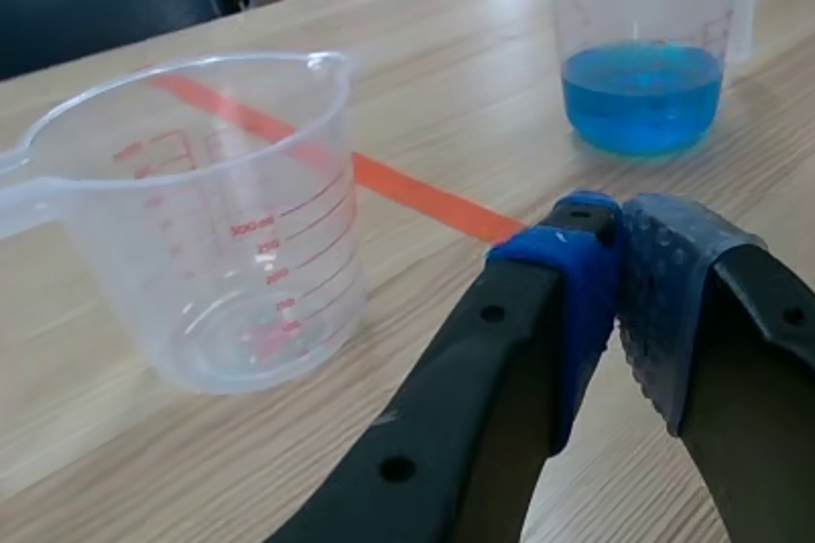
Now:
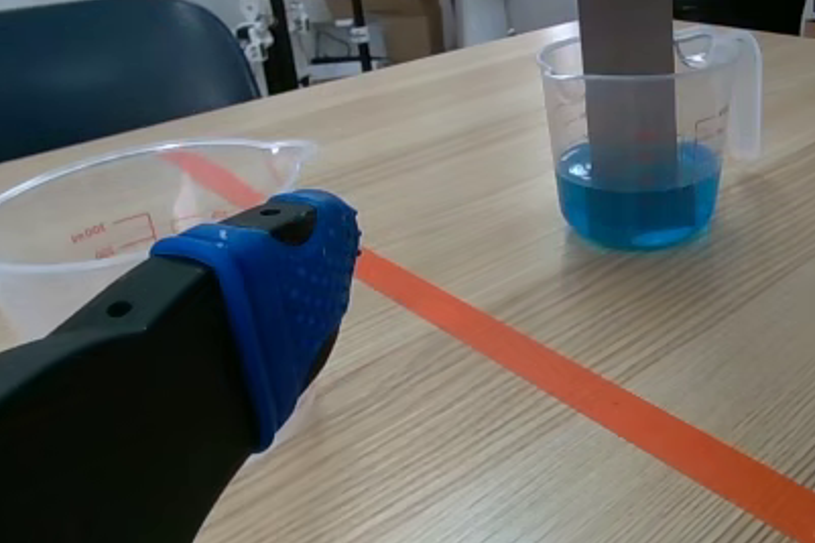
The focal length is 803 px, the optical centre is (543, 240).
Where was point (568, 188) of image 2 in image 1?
[578, 94]
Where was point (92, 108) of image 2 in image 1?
[50, 31]
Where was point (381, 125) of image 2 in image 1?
[363, 39]
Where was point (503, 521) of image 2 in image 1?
hidden
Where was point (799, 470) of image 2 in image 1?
out of view
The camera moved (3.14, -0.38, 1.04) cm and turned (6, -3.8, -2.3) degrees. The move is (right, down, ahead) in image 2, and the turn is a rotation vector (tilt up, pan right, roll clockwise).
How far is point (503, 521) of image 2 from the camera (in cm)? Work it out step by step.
Match in image 1: hidden, so can't triangulate
Depth ~ 22.7 cm
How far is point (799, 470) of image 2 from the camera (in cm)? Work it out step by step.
Match in image 1: out of view, so can't triangulate
Depth ~ 23.9 cm
